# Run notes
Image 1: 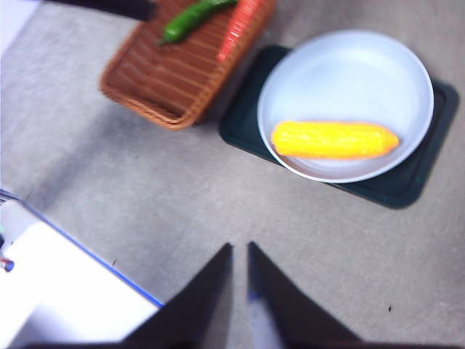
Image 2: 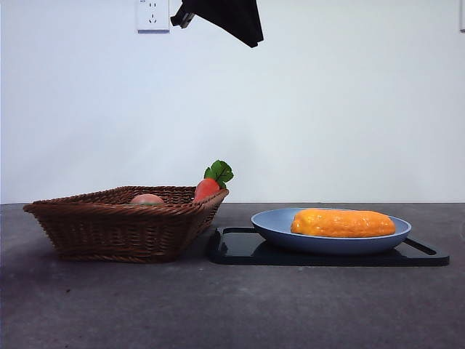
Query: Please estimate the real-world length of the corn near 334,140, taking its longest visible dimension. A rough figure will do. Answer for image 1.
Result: 0.14 m
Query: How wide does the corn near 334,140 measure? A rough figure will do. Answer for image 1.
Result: 0.04 m
